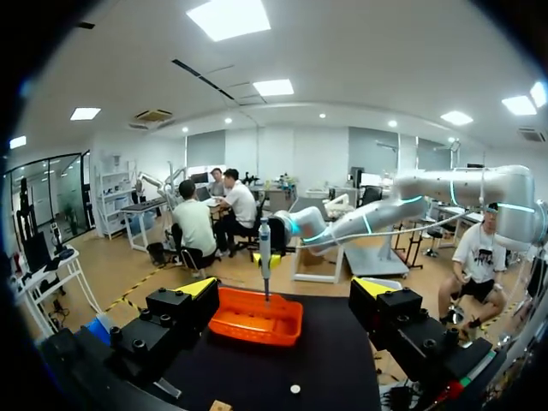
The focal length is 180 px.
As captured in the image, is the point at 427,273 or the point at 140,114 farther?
the point at 140,114

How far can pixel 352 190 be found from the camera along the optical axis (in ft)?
14.18

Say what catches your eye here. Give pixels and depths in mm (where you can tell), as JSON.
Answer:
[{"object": "stopper", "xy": [295, 390]}, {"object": "pipette", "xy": [264, 258], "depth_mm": 406}, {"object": "rack", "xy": [221, 406]}]

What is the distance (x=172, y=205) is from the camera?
8.077ft

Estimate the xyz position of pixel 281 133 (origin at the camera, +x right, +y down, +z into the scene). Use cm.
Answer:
(-2.9, -228.5, 476.2)

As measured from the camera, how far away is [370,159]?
475.5 centimetres

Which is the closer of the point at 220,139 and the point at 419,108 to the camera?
the point at 419,108

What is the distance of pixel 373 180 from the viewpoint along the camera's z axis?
4446 millimetres

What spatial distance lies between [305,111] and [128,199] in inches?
191.89

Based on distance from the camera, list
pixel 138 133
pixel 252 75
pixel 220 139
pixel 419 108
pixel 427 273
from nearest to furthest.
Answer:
1. pixel 427 273
2. pixel 252 75
3. pixel 419 108
4. pixel 138 133
5. pixel 220 139

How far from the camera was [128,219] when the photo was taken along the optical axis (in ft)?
9.93

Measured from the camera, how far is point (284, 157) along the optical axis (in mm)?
4914

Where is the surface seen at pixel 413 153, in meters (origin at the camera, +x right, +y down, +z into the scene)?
(4.163, -1.920, 4.411)

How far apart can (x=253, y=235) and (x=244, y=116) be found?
3013 mm

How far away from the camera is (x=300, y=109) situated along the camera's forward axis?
3432mm

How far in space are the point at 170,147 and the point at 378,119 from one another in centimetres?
616.1

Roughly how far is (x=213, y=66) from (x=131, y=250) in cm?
323.4

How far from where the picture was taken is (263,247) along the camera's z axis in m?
0.40
